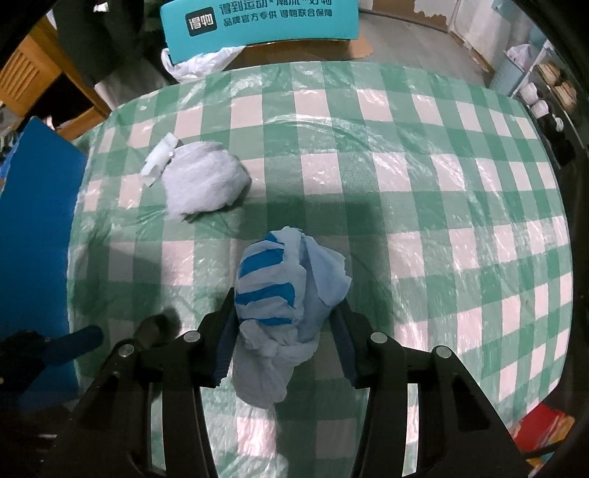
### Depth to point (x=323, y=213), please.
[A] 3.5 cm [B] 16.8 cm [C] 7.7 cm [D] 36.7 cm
[B]

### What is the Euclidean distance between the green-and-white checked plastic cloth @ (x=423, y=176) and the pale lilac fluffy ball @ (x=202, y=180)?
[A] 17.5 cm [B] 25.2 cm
[A]

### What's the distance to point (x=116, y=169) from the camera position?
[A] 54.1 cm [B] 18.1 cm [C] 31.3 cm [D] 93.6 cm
[B]

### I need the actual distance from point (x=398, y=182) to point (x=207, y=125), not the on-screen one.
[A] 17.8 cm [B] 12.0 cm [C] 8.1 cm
[A]

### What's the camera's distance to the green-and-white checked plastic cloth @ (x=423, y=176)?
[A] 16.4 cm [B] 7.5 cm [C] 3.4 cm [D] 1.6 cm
[A]

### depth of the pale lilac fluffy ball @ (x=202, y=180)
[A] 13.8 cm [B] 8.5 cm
[A]

